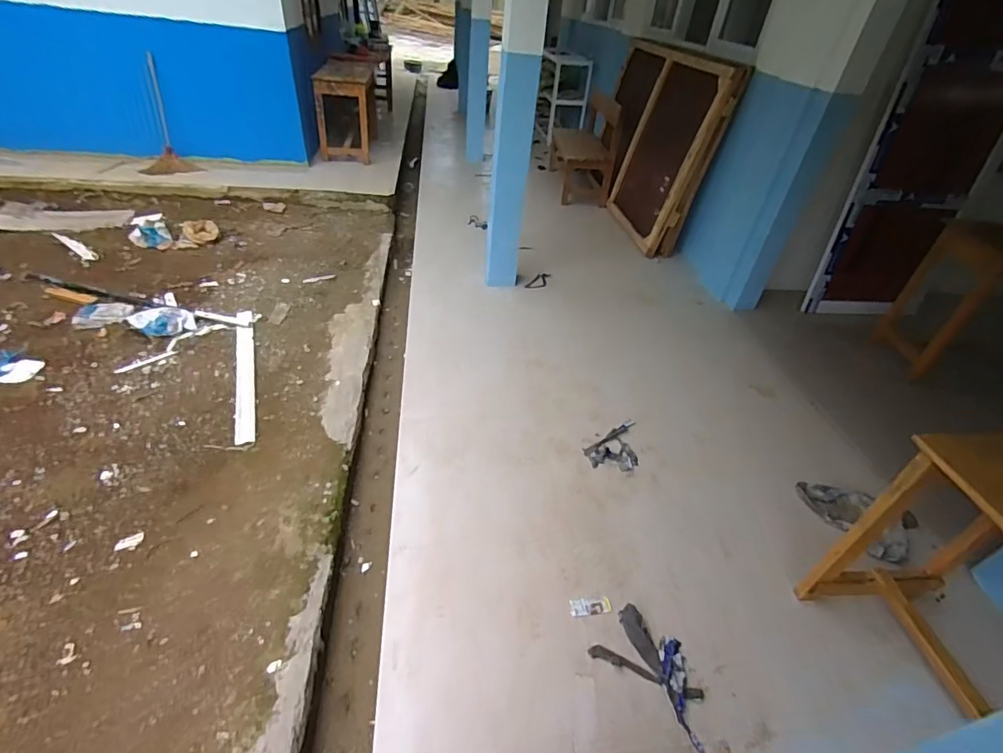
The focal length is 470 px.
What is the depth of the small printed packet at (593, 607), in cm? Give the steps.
Opposite edges: (569, 609), (610, 603)
Real span ≈ 12.6 cm
Span in the image = √((610 − 569)² + (609 − 603)²) = 41 px
Depth = focal length × real span / span in the image = 470 × 12.6 / 41 = 144.4 cm
